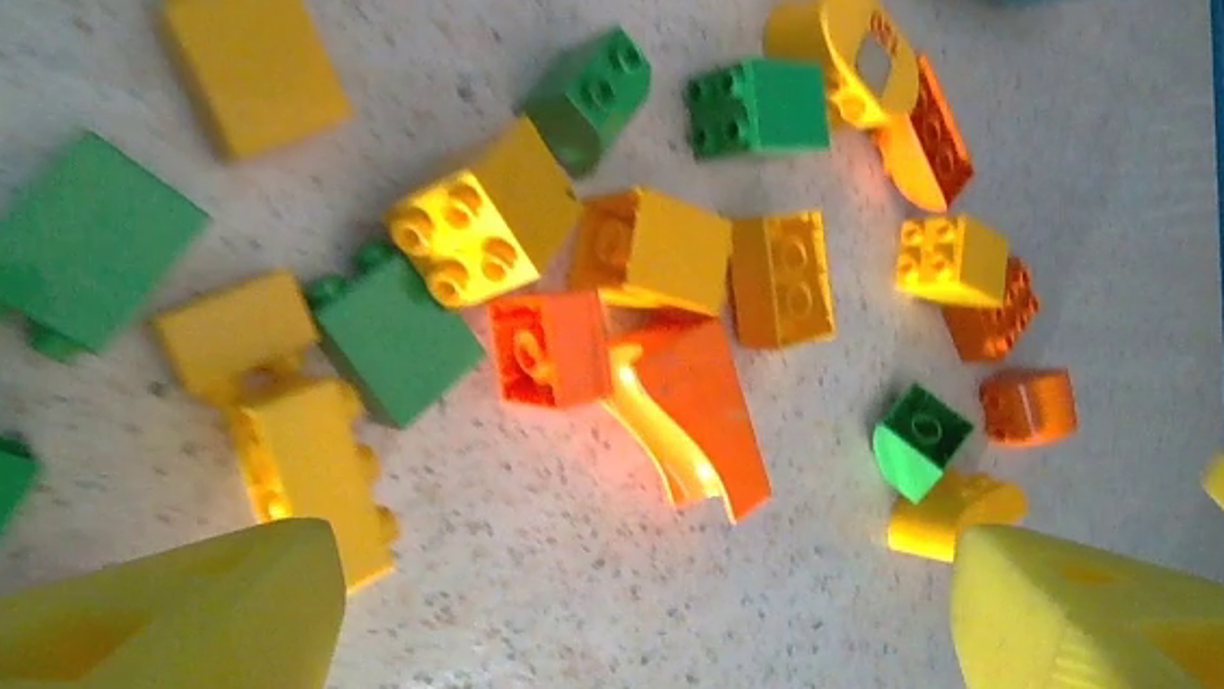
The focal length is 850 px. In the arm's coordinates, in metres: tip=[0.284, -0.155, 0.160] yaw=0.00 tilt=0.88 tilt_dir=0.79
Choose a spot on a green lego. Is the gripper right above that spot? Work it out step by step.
Green lego: pixel (96, 232)
Where the gripper would land: (293, 452)
Offset right in the picture ≈ -0.038 m
Offset up in the picture ≈ 0.047 m
Picture right, in the arm's axes = (cos(yaw), sin(yaw)) = (cos(0.00), sin(0.00)) = (1.000, 0.000)
Picture up, in the arm's axes = (-sin(yaw), cos(yaw)) = (0.000, 1.000)
Move = offset right * picture right + offset up * picture up = -0.038 * (1.000, 0.000) + 0.047 * (0.000, 1.000) = (-0.038, 0.047) m
New position = tip + move = (0.284, -0.155) + (-0.038, 0.047) = (0.246, -0.108) m
Distance to move = sqrt((-0.038)^2 + 0.047^2) = 0.060 m
Lined up (within 0.02 m)? 0.060 >= 0.02, so no
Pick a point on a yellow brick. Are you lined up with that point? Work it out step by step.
Yellow brick: pixel (245, 44)
Where the gripper would land: (293, 452)
Offset right in the picture ≈ -0.010 m
Offset up in the picture ≈ 0.094 m
Picture right, in the arm's axes = (cos(yaw), sin(yaw)) = (cos(0.00), sin(0.00)) = (1.000, 0.000)
Picture up, in the arm's axes = (-sin(yaw), cos(yaw)) = (0.000, 1.000)
Move = offset right * picture right + offset up * picture up = -0.010 * (1.000, 0.000) + 0.094 * (0.000, 1.000) = (-0.010, 0.094) m
New position = tip + move = (0.284, -0.155) + (-0.010, 0.094) = (0.274, -0.061) m
Distance to move = sqrt((-0.010)^2 + 0.094^2) = 0.095 m
Lined up (within 0.02 m)? 0.095 >= 0.02, so no
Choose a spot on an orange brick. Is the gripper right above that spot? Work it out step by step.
Orange brick: pixel (986, 332)
Where the gripper would land: (293, 452)
Offset right in the picture ≈ 0.317 m
Offset up in the picture ≈ 0.031 m
Picture right, in the arm's axes = (cos(yaw), sin(yaw)) = (cos(0.00), sin(0.00)) = (1.000, 0.000)
Picture up, in the arm's axes = (-sin(yaw), cos(yaw)) = (0.000, 1.000)
Move = offset right * picture right + offset up * picture up = 0.317 * (1.000, 0.000) + 0.031 * (0.000, 1.000) = (0.317, 0.031) m
New position = tip + move = (0.284, -0.155) + (0.317, 0.031) = (0.601, -0.124) m
Distance to move = sqrt(0.317^2 + 0.031^2) = 0.319 m
Lined up (within 0.02 m)? 0.319 >= 0.02, so no
